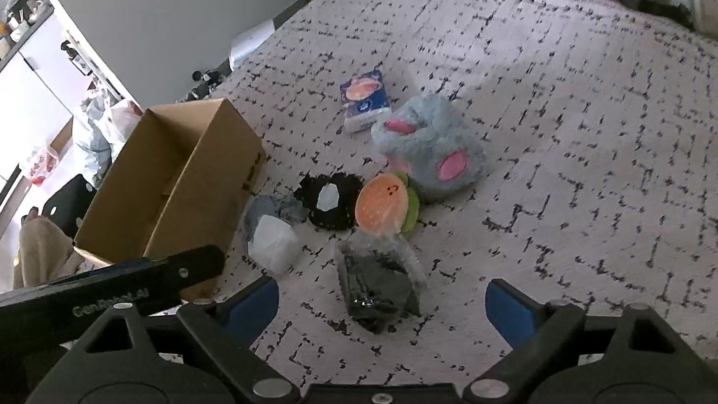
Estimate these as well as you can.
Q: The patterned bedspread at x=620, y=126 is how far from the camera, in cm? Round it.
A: 28 cm.
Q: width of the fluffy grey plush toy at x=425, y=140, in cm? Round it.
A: 6 cm.
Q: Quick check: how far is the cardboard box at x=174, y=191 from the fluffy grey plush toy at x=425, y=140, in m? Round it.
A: 0.21 m.
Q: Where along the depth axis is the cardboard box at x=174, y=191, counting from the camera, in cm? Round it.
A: 28 cm.
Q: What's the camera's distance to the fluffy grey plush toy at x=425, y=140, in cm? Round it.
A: 27 cm.
